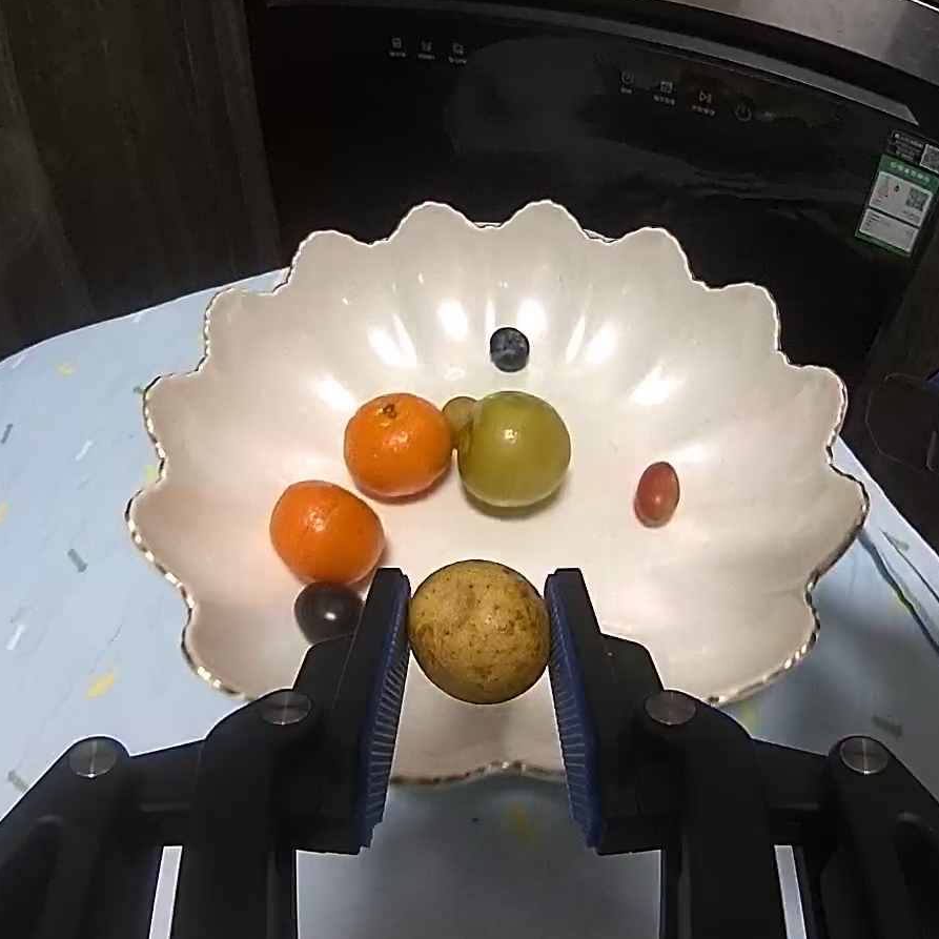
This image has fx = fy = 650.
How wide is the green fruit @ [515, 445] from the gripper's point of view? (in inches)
Somewhere near 1.8 inches.
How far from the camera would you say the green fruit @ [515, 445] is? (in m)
I'd estimate 0.250 metres.
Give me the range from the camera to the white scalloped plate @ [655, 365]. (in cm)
The white scalloped plate @ [655, 365] sits about 31.2 centimetres away.
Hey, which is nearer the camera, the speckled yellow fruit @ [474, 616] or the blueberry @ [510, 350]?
The speckled yellow fruit is nearer the lens.
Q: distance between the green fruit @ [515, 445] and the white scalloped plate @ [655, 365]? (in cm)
About 10.4 centimetres apart.
